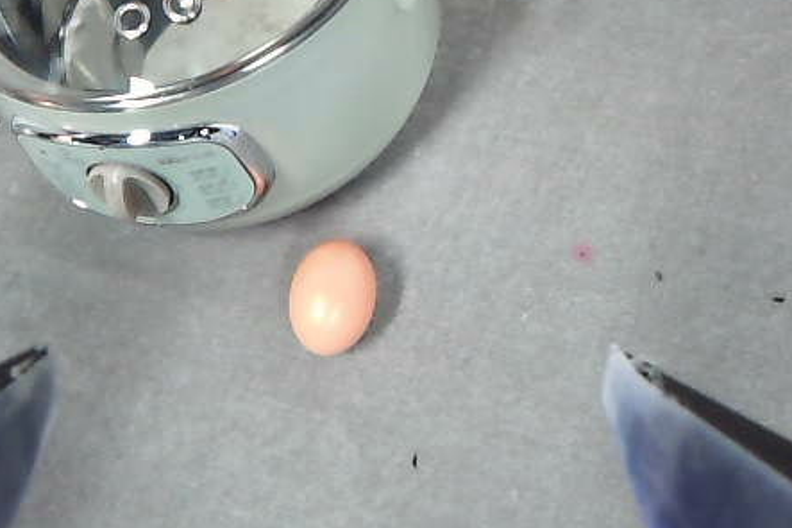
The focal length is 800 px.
Robot gripper fingers open to 23 mm: is the egg too wide to fit between them?
Options: Yes | No
=> Yes
Image-space vertical direction of the pot at (335, 111) relative to the egg: up or down?
Options: up | down
=> up
